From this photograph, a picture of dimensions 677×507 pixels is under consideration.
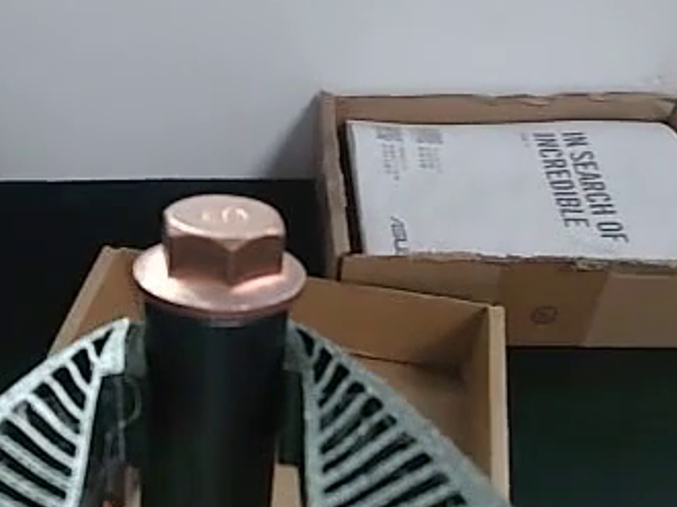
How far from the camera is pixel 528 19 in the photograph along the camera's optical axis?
16.51 inches

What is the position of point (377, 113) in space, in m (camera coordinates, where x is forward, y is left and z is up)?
(0.439, -0.018, 0.067)

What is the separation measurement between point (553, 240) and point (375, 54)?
0.119 m

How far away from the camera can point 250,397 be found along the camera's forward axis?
0.415 feet

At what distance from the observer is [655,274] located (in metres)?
0.363

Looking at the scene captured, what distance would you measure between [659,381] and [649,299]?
0.116 ft

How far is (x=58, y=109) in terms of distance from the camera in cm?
43.0

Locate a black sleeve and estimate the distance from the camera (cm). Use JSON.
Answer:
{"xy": [207, 422], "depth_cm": 12.6}

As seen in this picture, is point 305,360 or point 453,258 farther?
point 453,258

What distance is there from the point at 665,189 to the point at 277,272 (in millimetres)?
320

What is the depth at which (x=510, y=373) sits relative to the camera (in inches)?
14.98

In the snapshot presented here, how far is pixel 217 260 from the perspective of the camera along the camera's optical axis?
122mm

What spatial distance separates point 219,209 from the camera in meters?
0.129

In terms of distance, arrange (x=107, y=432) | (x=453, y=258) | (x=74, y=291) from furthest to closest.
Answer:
(x=74, y=291) > (x=453, y=258) > (x=107, y=432)

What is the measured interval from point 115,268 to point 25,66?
12.4cm

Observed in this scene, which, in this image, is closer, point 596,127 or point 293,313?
point 293,313

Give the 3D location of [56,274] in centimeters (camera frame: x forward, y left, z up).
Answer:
(40.7, 12.7, -1.0)

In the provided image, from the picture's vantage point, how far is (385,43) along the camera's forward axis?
0.421m
